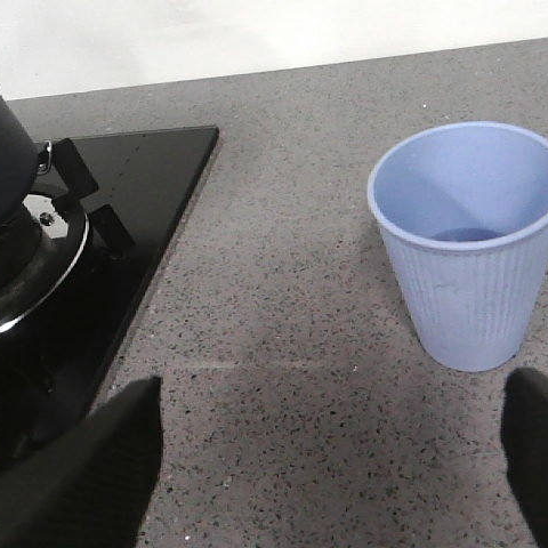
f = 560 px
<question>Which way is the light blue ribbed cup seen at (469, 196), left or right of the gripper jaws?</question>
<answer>It's right for the light blue ribbed cup seen at (469, 196).</answer>
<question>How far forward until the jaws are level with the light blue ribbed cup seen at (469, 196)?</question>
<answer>Something like 0.172 meters.</answer>
